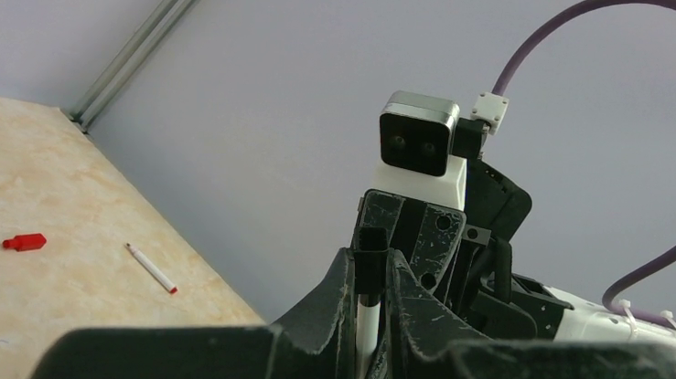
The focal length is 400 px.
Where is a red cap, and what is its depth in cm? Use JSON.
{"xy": [26, 242], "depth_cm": 38.7}
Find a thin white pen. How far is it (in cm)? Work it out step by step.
Position in the image: (152, 268)
Edges: (126, 243), (176, 293)
Span in the image = sqrt((176 - 126)^2 + (293 - 243)^2) = 71 px
True span ≈ 9.2 cm
Distance = focal length * true span / span in the image = 400 * 9.2 / 71 = 51.8 cm
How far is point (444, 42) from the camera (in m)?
0.635
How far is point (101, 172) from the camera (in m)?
0.590
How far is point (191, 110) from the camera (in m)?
0.692
